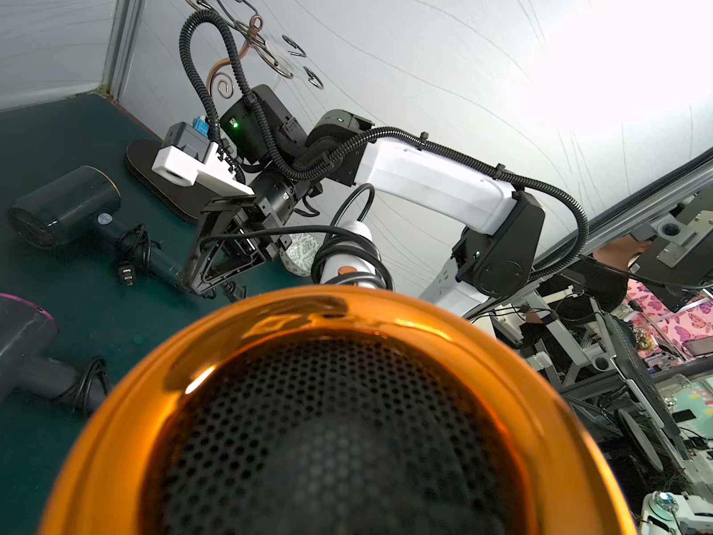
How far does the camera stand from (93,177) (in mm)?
399

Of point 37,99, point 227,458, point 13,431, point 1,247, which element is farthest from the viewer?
point 37,99

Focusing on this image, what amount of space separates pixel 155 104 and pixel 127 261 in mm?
412

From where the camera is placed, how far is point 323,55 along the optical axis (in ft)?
1.860

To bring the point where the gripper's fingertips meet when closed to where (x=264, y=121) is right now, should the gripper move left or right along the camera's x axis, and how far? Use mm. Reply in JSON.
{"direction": "left", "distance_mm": 90}

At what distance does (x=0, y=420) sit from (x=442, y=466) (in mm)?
446

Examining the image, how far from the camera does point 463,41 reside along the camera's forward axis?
540 millimetres

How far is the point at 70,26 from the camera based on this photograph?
18.22 inches

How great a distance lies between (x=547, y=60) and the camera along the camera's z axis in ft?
1.797

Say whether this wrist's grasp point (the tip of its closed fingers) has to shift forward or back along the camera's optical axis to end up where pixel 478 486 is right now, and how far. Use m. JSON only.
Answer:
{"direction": "back", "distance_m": 0.035}

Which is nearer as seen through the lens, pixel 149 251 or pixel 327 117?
pixel 327 117

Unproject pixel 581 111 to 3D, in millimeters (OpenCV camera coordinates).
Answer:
(414, -272, 589)

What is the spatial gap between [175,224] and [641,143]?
894 millimetres

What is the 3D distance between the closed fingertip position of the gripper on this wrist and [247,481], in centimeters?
4.2

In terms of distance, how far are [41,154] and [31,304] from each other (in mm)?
306

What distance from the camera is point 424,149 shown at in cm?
33.9

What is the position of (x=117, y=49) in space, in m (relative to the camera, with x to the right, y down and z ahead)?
(-0.495, -0.424, 0.566)

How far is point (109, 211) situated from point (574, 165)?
2.779 ft

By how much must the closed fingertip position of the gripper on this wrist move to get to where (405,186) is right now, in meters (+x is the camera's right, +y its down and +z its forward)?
(0.063, -0.135, 0.251)

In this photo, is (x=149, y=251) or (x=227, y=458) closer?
(x=227, y=458)

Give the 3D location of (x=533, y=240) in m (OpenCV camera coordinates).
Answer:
(0.206, -0.031, 0.373)

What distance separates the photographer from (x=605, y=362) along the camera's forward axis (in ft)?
2.468

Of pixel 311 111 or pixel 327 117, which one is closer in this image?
pixel 327 117

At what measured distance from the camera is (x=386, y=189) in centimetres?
35.0

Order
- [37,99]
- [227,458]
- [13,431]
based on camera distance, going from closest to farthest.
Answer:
[227,458] < [13,431] < [37,99]

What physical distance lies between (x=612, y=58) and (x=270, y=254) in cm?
65.7

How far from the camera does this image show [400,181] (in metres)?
0.343
